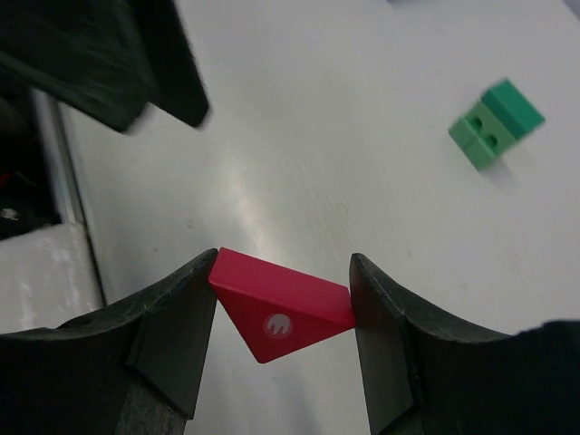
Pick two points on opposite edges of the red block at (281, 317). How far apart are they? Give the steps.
True size ≈ 4.6 cm
Opposite edges: (218, 297), (334, 334)
Size in the image = √((334 − 218)² + (334 − 297)²) = 122 px
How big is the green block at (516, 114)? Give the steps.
True size ≈ 5.7 cm
Opposite edges: (492, 87), (531, 130)
Size in the image = √((531 − 492)² + (130 − 87)²) = 58 px
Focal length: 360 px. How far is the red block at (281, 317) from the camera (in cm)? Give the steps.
Distance from the camera = focal length × true size ÷ size in the image = 360 × 4.6 ÷ 122 = 13.6 cm
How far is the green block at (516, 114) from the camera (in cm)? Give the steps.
Distance from the camera = focal length × true size ÷ size in the image = 360 × 5.7 ÷ 58 = 35.4 cm
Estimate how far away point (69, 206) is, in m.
0.341
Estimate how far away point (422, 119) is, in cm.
42.7
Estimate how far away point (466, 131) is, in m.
0.401
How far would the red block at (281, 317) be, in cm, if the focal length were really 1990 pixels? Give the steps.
Distance from the camera = focal length × true size ÷ size in the image = 1990 × 4.6 ÷ 122 = 75.0 cm
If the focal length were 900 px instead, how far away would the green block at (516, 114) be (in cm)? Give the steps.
Distance from the camera = focal length × true size ÷ size in the image = 900 × 5.7 ÷ 58 = 88.4 cm
